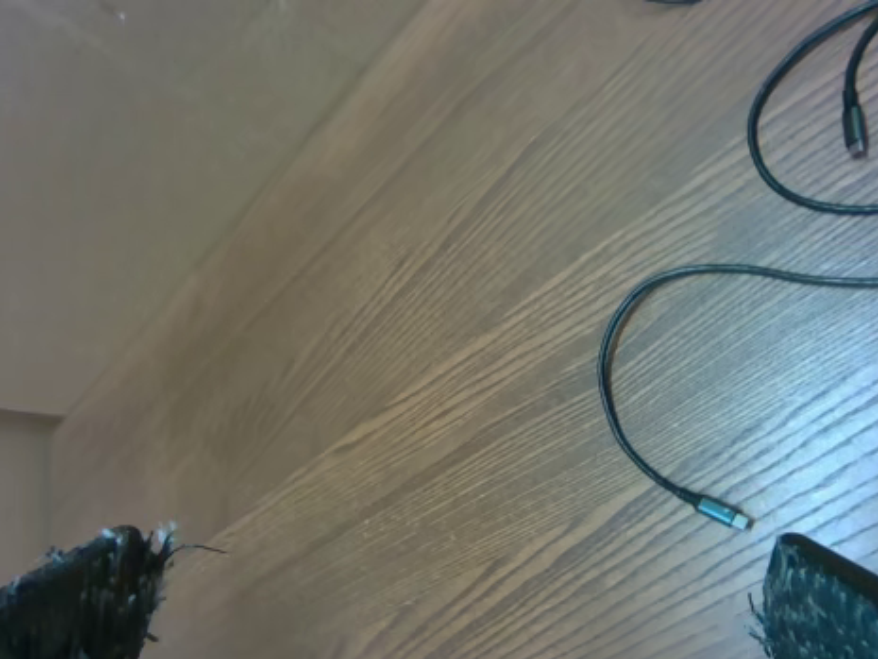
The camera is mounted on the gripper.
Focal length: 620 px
Side of the metal-tipped plug @ (712, 508) with respect to the end effector: left or right?
right

In the approach direction, what's the distance between the fingertips and the metal-tipped plug @ (712, 508), in cm? Just the number.
21.2

